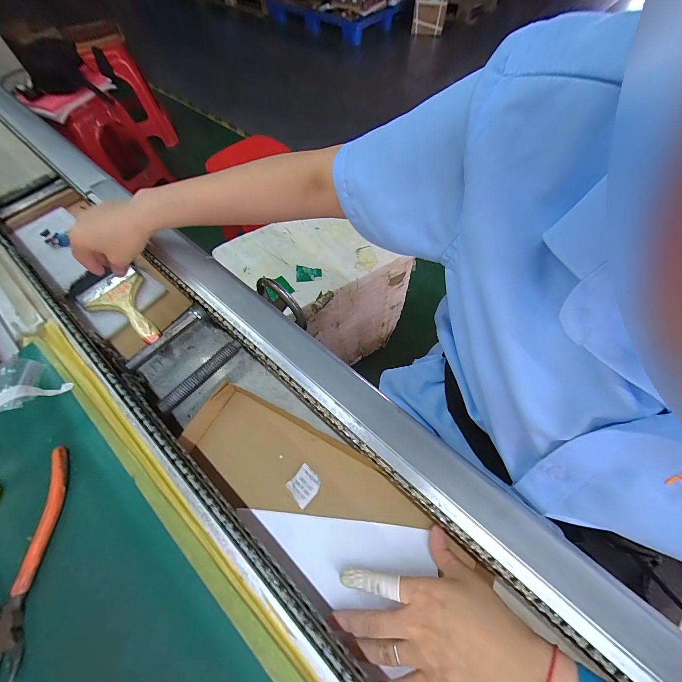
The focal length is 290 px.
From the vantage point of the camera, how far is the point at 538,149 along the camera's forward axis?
16.2cm

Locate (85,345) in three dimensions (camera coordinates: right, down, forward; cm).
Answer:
(-29.5, 0.5, 33.7)

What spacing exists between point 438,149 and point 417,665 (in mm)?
408

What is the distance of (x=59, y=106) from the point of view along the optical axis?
1.307 metres

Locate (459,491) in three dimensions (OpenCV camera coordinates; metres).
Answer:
(0.098, 0.125, 0.243)

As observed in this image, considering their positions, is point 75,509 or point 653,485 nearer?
point 653,485

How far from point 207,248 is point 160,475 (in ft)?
2.119

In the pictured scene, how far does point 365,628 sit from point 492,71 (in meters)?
0.425

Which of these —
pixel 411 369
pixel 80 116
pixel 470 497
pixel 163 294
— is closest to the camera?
pixel 470 497

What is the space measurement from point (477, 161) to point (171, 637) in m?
0.381

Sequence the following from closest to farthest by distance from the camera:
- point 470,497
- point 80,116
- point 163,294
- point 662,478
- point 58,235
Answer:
point 662,478
point 470,497
point 163,294
point 58,235
point 80,116

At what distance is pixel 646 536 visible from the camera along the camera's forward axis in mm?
200

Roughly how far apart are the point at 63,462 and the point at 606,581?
450mm

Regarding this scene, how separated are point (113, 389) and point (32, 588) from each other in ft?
0.527

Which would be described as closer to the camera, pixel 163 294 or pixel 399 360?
pixel 163 294

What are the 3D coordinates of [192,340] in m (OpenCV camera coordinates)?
(-0.232, 0.000, 0.455)

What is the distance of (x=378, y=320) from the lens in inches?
36.95

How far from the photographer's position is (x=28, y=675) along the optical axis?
202 millimetres

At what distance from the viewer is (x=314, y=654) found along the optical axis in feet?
0.670

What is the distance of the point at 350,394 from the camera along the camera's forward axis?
0.284 metres

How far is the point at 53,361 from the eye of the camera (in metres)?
0.306

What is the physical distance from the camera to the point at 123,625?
8.45 inches
